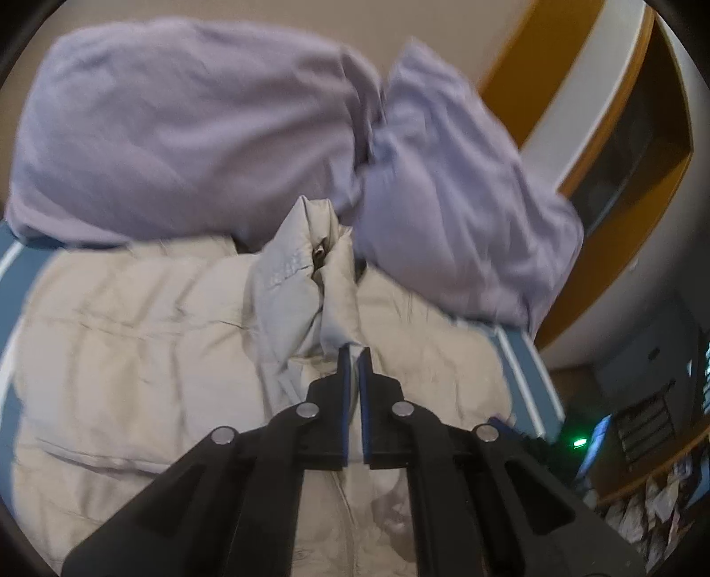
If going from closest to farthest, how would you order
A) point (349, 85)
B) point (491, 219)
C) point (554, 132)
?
point (349, 85) < point (491, 219) < point (554, 132)

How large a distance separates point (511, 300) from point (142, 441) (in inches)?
24.49

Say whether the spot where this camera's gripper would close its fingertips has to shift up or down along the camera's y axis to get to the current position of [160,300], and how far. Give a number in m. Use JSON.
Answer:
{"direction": "up", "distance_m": 0.027}

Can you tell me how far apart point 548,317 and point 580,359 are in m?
1.454

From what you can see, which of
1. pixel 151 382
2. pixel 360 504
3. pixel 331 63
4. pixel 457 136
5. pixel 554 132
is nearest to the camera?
pixel 151 382

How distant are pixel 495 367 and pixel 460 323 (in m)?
0.153

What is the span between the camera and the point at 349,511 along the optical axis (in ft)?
0.545

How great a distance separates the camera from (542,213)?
0.430 metres

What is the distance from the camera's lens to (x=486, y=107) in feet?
1.220

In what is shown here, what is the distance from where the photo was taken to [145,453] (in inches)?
4.21

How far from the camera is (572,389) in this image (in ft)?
6.702

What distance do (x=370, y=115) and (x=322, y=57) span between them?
4.58 inches

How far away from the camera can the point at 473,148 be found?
333mm

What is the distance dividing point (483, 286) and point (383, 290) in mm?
199

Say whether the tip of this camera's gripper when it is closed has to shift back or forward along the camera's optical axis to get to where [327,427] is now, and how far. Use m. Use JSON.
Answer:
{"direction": "back", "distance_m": 0.059}

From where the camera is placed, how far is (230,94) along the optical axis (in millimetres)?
221

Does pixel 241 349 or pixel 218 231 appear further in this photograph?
pixel 218 231

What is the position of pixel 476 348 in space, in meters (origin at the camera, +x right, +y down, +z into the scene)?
(0.181, 0.085, 0.367)

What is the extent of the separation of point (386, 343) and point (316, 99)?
320 millimetres

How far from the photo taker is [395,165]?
33.7 centimetres

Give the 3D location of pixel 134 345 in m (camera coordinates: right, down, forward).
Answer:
(-0.157, 0.039, 0.146)

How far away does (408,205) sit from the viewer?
13.98 inches

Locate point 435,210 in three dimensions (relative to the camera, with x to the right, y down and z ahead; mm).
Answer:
(117, -115, 368)

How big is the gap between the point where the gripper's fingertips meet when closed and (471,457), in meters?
0.079

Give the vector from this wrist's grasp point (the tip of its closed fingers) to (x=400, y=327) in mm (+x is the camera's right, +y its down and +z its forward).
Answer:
(66, 17, 245)

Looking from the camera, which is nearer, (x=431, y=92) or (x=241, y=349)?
(x=241, y=349)

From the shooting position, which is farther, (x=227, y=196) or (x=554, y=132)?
(x=554, y=132)
